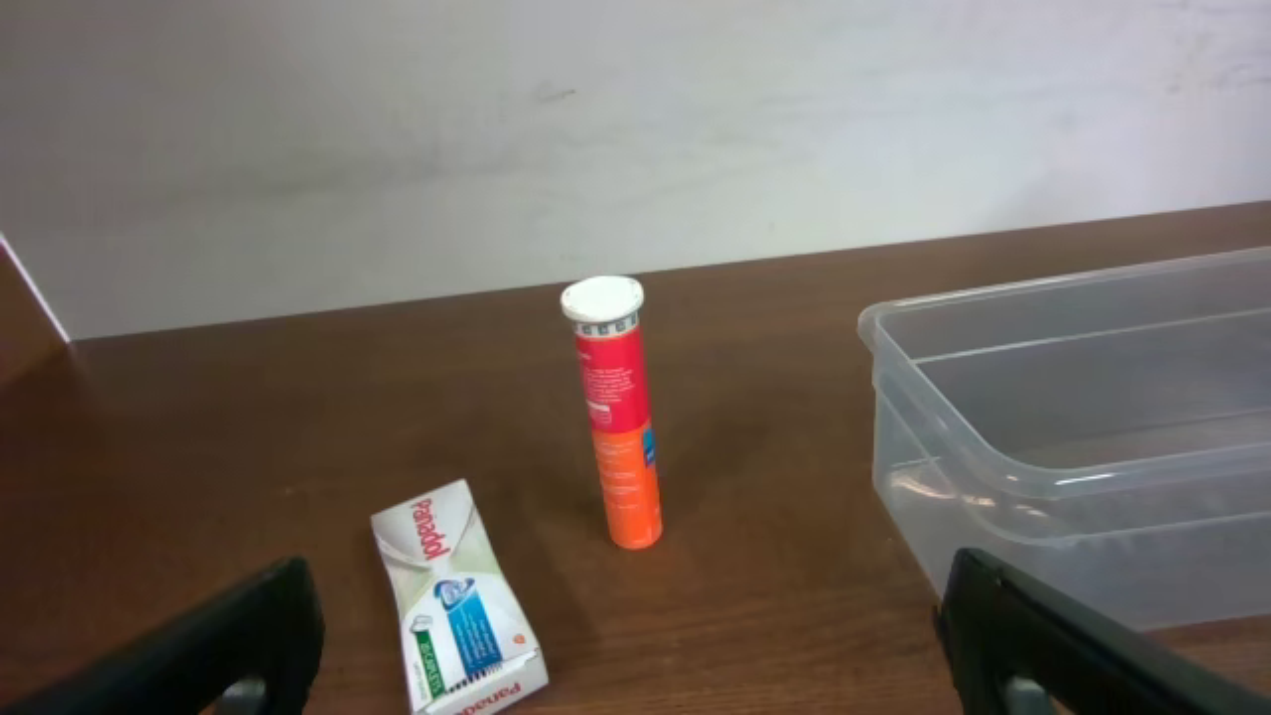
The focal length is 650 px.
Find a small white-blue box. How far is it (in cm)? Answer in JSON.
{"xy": [459, 604], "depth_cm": 26.5}
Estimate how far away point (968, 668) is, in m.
0.089
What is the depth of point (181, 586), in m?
0.338
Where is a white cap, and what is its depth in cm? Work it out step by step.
Pixel: (602, 298)
Opposite edges: (561, 299), (642, 299)
Apparent size = 642 - 561 = 81 px
True size ≈ 3.4 cm
Depth = focal length × true size / apparent size = 650 × 3.4 / 81 = 27.3 cm
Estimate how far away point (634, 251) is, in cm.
63.0
